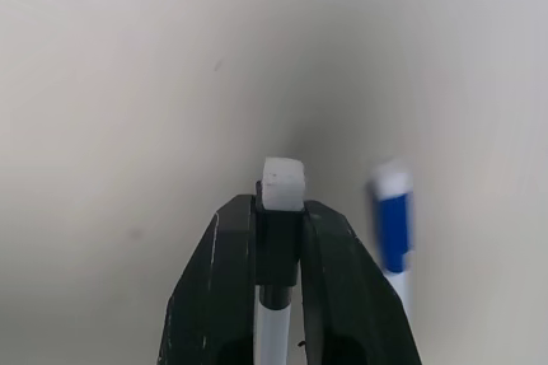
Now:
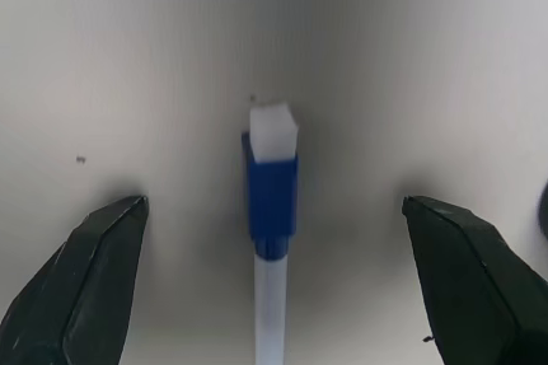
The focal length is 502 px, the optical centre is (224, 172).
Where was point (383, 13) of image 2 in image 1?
[471, 103]
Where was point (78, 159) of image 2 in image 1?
hidden
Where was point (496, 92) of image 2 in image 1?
out of view
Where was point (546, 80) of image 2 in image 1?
out of view
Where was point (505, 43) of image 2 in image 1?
out of view
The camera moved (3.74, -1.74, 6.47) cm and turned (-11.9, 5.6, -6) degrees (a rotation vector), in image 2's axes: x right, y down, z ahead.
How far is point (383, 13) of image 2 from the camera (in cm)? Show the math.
In image 1: (471, 103)
Lens distortion: small
Without the rotation = (471, 103) rotated by (11.9, -5.6, 6) degrees = (433, 22)
Disparity in x = 433 - 383 = 50 px
Pixels from centre = 433 - 224 = 209 px
Depth = (focal length × move right - pixels from centre × move ahead) / disparity = (502 × 3.74 - 209 × 6.47) / 50 = (1877.48 - 1352.23) / 50 = 525.25 / 50 = 10.5 cm
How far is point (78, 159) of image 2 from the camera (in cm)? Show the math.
In image 1: hidden, so can't triangulate
Depth by eye ≈ 11.6 cm
